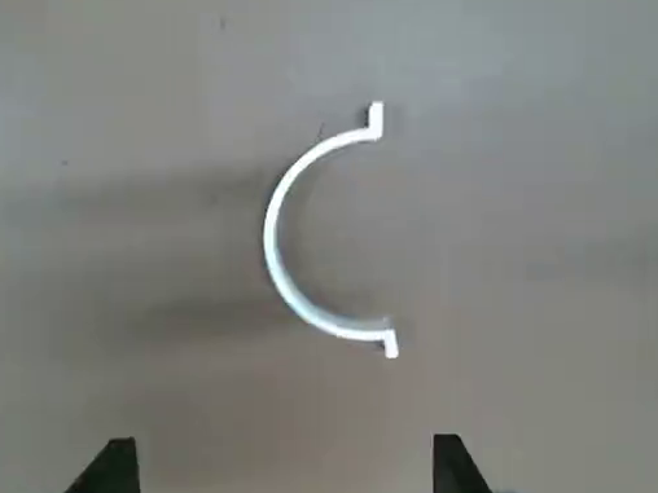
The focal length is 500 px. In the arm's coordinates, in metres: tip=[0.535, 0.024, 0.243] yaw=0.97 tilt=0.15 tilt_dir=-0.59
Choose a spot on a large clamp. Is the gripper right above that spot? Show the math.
Large clamp: pixel (272, 238)
Going straight down, the gripper lands at: (306, 253)
Gap right in the image ≈ -0.025 m
Gap up in the image ≈ 0.013 m
Image right, in the arm's axes = (cos(yaw), sin(yaw)) = (cos(0.97), sin(0.97)) = (0.565, 0.825)
Image up, in the arm's axes = (-sin(yaw), cos(yaw)) = (-0.825, 0.565)
Move = gap right × image right + gap up × image up = -0.025 × (0.565, 0.825) + 0.013 × (-0.825, 0.565) = (-0.025, -0.013) m
New position = tip + move = (0.535, 0.024) + (-0.025, -0.013) = (0.510, 0.011) m
Length of the move = √((-0.025)² + (-0.013)²) = 0.028 m
Lined up (within 0.02 m)? 0.028 ≥ 0.02, so no
